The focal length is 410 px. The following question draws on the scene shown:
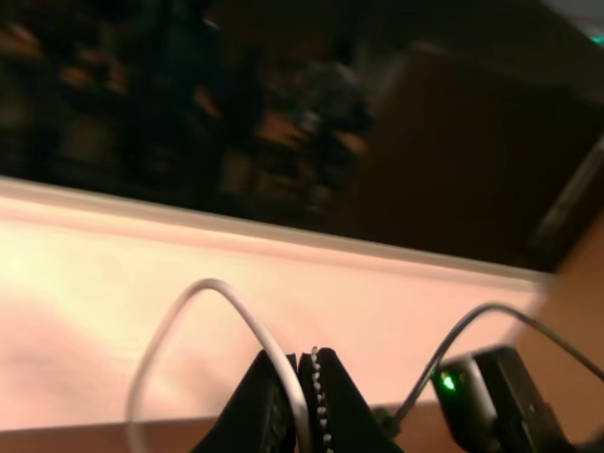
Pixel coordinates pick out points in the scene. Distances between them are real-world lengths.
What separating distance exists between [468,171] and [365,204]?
0.667ft

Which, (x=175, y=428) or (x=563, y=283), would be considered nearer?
(x=175, y=428)

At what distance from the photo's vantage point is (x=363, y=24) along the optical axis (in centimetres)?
52.7

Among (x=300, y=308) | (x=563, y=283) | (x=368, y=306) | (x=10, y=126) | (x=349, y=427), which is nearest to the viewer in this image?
(x=349, y=427)

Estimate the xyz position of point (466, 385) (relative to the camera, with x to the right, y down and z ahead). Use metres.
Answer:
(0.124, 0.121, 0.309)

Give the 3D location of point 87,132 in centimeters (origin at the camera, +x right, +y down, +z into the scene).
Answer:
(-25.3, -11.0, 47.6)

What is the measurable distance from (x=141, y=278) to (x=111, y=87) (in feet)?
0.786

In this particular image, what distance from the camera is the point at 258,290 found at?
24.45 inches

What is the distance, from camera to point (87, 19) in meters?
0.423

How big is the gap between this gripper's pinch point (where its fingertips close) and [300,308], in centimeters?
58.7

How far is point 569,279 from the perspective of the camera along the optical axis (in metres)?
0.887

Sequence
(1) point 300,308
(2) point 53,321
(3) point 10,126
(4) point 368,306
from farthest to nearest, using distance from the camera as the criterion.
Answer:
(4) point 368,306 → (1) point 300,308 → (2) point 53,321 → (3) point 10,126

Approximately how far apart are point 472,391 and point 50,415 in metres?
0.606

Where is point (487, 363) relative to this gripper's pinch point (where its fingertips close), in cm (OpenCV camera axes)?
(14.2, 6.9, 21.2)

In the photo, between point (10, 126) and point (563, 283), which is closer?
point (10, 126)

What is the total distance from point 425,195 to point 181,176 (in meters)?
0.414

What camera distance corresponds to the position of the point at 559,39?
0.647 meters

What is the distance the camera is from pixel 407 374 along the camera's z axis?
2.984 feet

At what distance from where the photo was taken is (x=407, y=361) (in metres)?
0.881

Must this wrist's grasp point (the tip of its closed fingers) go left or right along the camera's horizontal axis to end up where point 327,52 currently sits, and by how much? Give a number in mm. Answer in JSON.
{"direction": "right", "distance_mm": 35}

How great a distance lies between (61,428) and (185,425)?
7.53 inches

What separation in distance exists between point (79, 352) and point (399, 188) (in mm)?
545

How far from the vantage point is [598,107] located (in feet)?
2.485

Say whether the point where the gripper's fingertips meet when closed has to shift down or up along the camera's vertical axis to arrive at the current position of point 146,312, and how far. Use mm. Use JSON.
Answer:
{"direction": "down", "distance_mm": 87}

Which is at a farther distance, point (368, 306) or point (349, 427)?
point (368, 306)

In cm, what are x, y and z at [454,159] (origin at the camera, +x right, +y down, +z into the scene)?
(26.0, -11.5, 69.8)

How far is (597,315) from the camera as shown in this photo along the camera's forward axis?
82.9 centimetres
